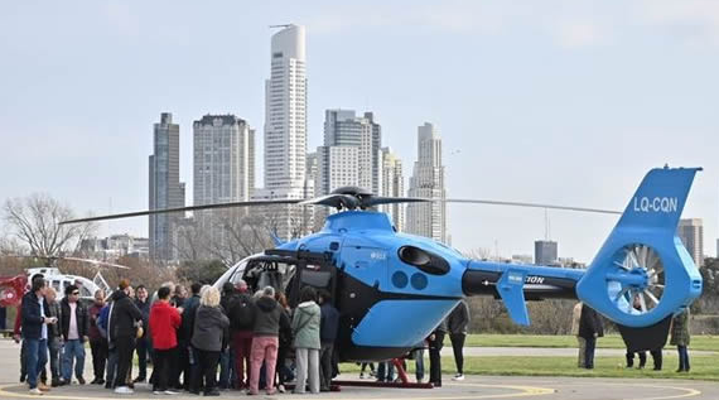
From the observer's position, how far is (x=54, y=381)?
23.6 metres

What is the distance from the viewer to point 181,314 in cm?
2251

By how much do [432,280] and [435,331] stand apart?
6.41 ft

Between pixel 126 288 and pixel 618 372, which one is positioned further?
pixel 618 372

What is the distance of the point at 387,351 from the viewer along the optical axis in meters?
23.4

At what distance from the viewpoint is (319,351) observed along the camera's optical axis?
22912 mm

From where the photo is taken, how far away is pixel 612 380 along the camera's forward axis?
26.6 meters

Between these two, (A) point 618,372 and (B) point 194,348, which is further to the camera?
(A) point 618,372

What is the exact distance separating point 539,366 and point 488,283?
913 centimetres

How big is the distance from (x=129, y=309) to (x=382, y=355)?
4220 millimetres

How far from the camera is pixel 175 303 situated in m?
23.8

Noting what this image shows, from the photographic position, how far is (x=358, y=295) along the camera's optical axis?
76.7 feet

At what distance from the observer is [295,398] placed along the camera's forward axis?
21.6 m

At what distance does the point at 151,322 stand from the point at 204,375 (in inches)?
46.5

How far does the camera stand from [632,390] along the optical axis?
2340cm

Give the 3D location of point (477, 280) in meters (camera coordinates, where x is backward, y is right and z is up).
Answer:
(-22.59, 1.87, -1.28)

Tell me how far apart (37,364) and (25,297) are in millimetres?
1065

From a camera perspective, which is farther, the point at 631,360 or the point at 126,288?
the point at 631,360

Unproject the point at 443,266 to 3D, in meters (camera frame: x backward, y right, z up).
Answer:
(-22.90, 1.35, -1.08)

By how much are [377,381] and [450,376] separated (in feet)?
9.16

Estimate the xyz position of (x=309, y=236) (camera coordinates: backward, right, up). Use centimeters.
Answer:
(-2448, -86, -63)
